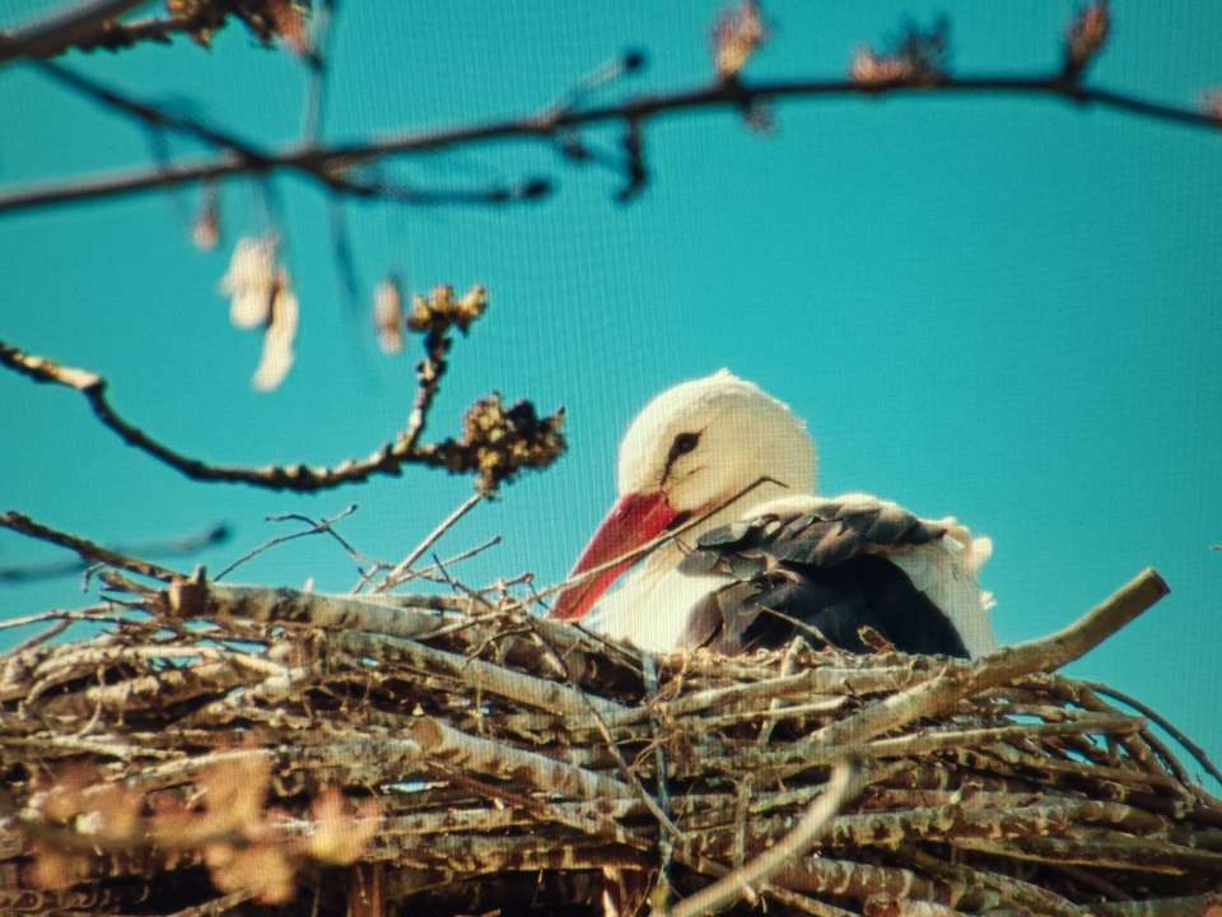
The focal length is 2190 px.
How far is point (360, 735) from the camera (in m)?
1.500
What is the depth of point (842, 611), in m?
1.925
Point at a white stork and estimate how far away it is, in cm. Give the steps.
Location: (764, 541)
Endpoints: (615, 503), (989, 603)
Apparent size = sqrt((989 - 615)^2 + (603 - 503)^2) = 387 px
Real size ≈ 36.5 cm
Depth = focal length * real size / apparent size = 2190 * 36.5 / 387 = 206.6 cm
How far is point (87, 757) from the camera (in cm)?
152.4
